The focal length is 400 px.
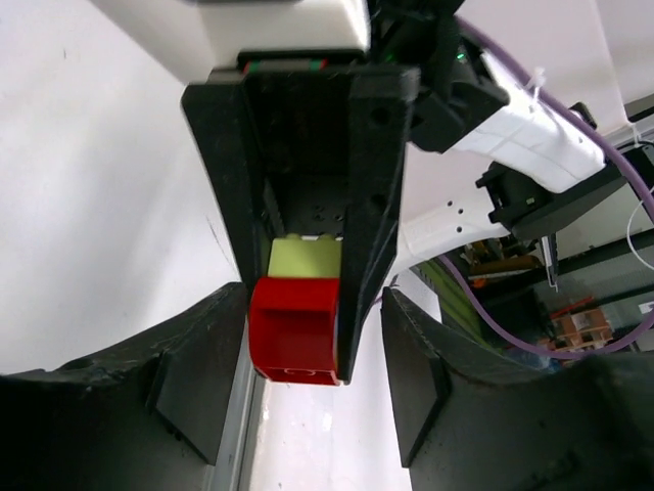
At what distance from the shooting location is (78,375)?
0.06m

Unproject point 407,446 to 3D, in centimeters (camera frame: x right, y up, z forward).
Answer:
(2.0, -4.9, 10.0)

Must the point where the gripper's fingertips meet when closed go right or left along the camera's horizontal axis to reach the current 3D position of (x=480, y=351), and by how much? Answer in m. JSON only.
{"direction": "right", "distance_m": 0.040}

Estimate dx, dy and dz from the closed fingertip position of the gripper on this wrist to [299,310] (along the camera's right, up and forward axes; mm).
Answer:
(-4, -7, 3)

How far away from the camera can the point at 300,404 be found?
0.57 metres

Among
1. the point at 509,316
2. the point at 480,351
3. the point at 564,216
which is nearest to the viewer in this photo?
the point at 480,351

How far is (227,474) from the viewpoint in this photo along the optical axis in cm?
44.8

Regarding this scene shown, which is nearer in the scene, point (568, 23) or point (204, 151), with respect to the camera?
point (204, 151)

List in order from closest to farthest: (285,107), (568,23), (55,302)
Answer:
1. (285,107)
2. (55,302)
3. (568,23)

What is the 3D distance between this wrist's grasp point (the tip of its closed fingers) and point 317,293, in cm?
1.0

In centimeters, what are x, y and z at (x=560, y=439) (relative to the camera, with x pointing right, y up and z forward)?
(2.4, -2.0, 4.2)

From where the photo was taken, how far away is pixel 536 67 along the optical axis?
0.62m

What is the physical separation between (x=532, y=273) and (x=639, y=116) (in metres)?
3.71

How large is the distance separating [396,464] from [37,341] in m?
0.59

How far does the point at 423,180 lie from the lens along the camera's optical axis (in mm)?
821

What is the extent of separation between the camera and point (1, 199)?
37.5 centimetres

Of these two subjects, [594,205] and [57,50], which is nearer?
[594,205]

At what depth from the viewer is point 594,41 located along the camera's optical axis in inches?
23.36

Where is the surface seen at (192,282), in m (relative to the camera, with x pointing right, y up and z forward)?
(-0.172, -0.043, 0.512)

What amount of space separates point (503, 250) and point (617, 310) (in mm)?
1275

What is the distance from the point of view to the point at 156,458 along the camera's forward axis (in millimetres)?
76

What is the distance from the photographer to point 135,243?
46.9 centimetres

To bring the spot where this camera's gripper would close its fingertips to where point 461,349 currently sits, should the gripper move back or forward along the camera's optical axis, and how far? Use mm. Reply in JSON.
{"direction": "back", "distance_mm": 63}

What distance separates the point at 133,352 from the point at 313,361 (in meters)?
0.08

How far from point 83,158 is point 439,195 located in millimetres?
651

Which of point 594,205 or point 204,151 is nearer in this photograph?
point 204,151

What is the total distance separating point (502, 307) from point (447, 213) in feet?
13.27
